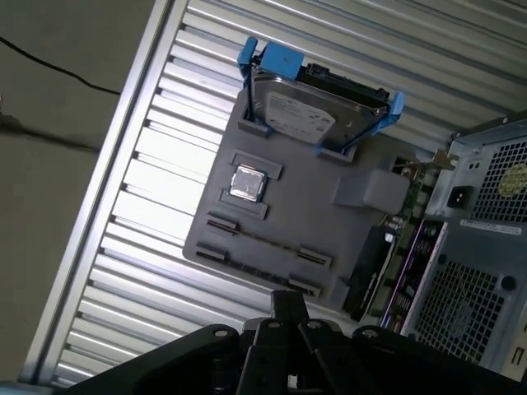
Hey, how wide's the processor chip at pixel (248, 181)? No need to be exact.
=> Approx. 4 centimeters
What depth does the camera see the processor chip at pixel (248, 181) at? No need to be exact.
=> Approx. 36 centimeters
